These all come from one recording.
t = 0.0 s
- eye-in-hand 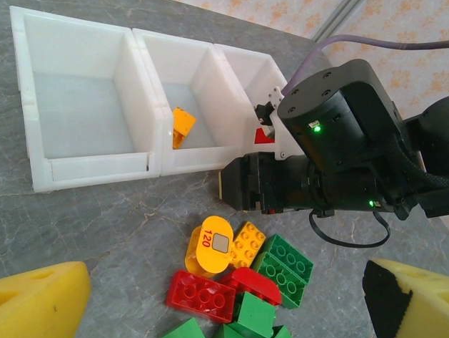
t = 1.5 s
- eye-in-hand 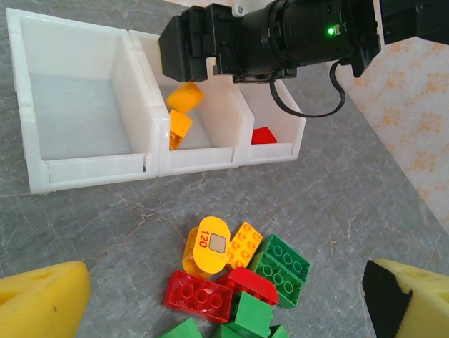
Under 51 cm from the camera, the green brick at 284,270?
yes

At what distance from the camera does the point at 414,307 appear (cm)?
about 6.8 cm

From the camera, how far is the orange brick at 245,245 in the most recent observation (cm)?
about 34.3 cm

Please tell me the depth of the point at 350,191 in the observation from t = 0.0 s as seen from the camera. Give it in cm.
about 23.4 cm

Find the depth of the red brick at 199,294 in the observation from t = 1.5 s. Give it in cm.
about 27.7 cm

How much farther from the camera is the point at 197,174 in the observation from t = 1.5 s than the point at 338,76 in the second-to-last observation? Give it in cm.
18.0 cm

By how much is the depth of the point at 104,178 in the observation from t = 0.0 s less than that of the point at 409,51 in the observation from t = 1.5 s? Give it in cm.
43.2 cm

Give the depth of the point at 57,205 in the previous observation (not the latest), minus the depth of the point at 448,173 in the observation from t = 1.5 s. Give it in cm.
-38.8 cm

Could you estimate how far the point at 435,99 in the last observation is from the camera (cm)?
about 67.0 cm

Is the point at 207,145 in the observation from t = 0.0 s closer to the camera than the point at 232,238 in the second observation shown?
no

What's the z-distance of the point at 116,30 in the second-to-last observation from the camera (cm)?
about 32.6 cm

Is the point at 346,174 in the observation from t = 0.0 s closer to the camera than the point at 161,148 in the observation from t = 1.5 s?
yes

